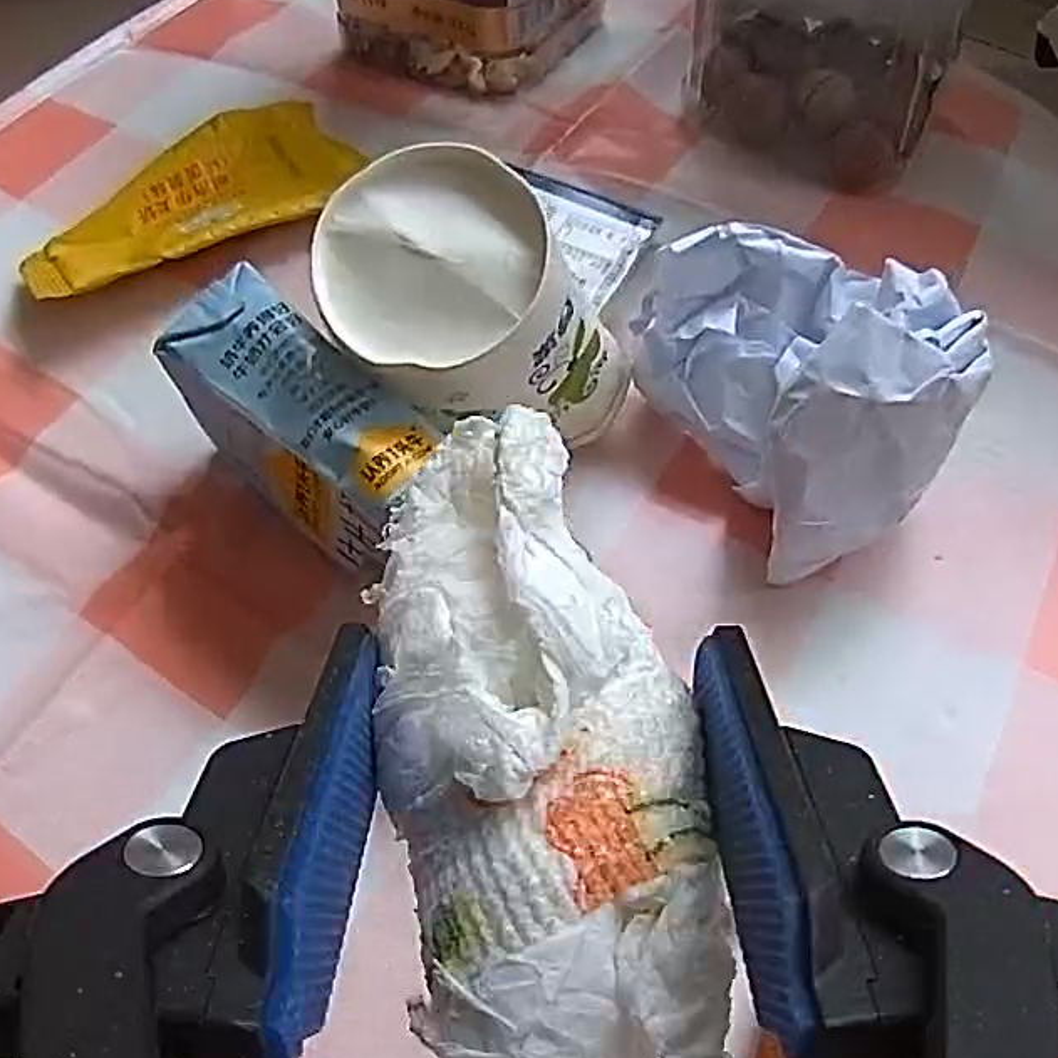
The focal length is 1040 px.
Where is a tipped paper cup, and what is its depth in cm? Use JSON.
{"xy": [456, 292], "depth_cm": 21.8}
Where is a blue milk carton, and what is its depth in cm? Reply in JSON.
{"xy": [297, 426], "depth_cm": 22.1}
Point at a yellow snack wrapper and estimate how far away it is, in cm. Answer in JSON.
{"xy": [197, 200], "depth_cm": 35.3}
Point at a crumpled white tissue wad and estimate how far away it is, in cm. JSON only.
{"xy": [549, 820], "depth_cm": 9.6}
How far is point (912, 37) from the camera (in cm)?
32.4
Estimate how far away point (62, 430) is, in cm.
29.2
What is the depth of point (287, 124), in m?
0.370
